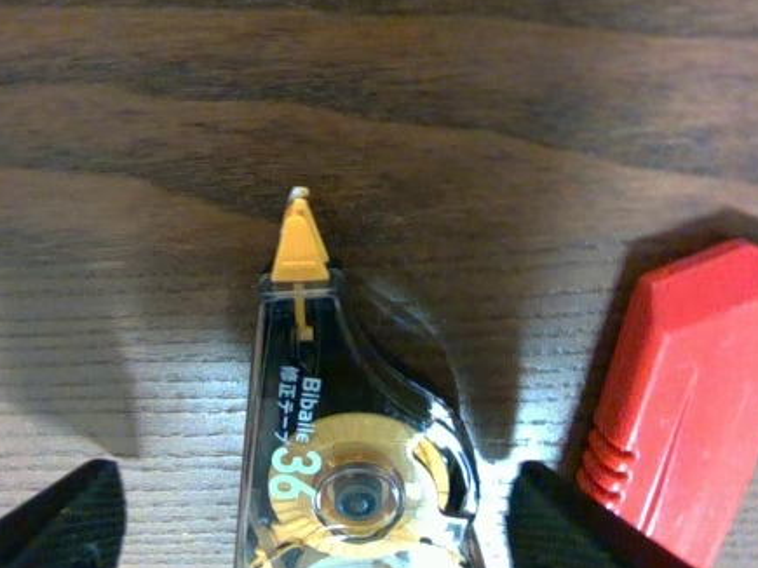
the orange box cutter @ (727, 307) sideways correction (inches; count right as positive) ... 2.3
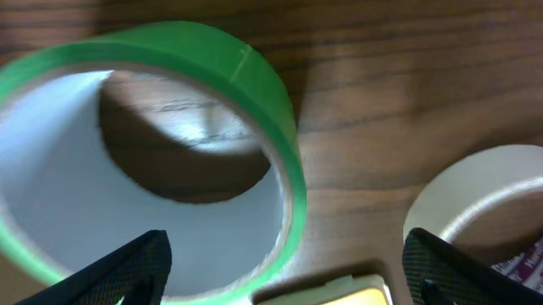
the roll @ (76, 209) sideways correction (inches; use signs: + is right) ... -2.9
